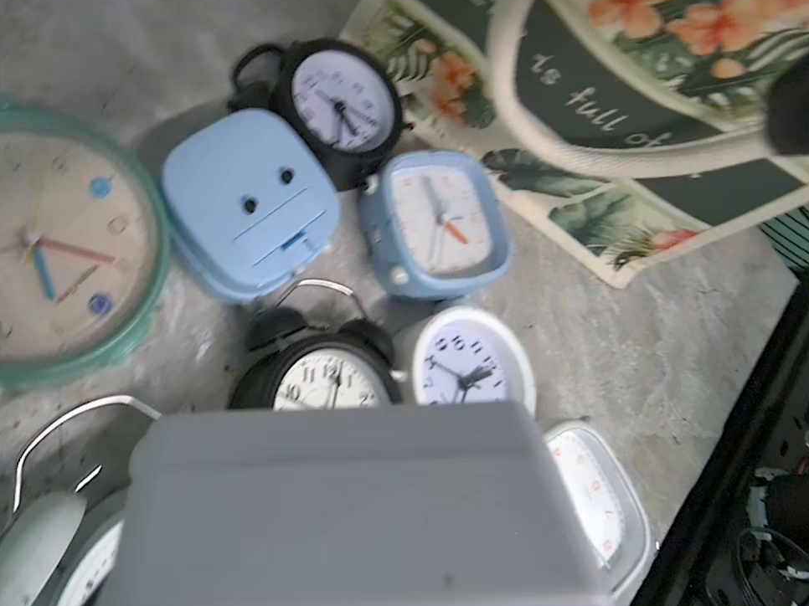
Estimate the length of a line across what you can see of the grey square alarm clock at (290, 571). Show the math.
True size ≈ 5.8 cm
Endpoints: (114, 571), (598, 571)
Size in the image = 598 - 114 = 484 px
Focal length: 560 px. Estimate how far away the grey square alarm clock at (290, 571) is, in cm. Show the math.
Depth = focal length × true size / size in the image = 560 × 5.8 / 484 = 6.7 cm
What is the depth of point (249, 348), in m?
0.303
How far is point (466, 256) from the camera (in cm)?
37.1
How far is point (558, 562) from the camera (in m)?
0.068
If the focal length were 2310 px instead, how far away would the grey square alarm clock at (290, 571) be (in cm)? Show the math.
Depth = focal length × true size / size in the image = 2310 × 5.8 / 484 = 27.7 cm
